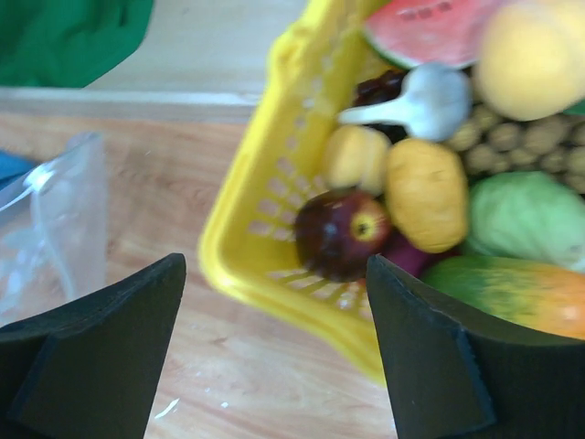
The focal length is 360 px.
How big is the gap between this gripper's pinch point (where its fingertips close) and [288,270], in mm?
119

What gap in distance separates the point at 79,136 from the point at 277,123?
0.417 metres

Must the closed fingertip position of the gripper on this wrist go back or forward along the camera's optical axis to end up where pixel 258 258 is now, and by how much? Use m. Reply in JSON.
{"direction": "forward", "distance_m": 0.089}

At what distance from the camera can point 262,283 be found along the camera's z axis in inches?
7.50

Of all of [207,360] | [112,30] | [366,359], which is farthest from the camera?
[112,30]

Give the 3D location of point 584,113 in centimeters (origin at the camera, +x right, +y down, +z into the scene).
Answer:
(20.7, -7.3, 24.7)

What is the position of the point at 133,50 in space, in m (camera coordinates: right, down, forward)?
(-0.225, -0.240, 0.509)

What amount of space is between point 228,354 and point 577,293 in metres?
0.344

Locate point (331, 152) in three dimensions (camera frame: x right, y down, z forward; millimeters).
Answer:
(35, -54, 297)

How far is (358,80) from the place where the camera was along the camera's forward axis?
0.335 m

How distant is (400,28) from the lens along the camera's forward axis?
11.25 inches

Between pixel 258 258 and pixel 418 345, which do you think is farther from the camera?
pixel 258 258

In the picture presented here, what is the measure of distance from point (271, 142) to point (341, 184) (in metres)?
0.100

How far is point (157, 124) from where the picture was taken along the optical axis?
0.488 meters

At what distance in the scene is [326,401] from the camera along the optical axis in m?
0.395

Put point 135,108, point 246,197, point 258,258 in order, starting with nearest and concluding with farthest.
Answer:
point 246,197 < point 258,258 < point 135,108

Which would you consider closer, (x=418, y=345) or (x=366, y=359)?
(x=418, y=345)

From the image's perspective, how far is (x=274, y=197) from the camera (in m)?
0.247

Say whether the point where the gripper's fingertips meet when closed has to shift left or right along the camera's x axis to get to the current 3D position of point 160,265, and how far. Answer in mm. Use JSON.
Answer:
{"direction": "left", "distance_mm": 40}

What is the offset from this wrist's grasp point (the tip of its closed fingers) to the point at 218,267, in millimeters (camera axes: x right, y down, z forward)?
(-32, 8, 43)

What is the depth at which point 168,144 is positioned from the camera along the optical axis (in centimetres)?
48.1

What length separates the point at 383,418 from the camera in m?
0.383

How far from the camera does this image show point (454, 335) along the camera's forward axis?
0.073 meters

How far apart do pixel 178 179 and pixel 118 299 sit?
15.52 inches

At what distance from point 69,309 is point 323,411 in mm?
373

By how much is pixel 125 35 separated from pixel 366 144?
0.421m

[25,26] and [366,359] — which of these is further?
[25,26]
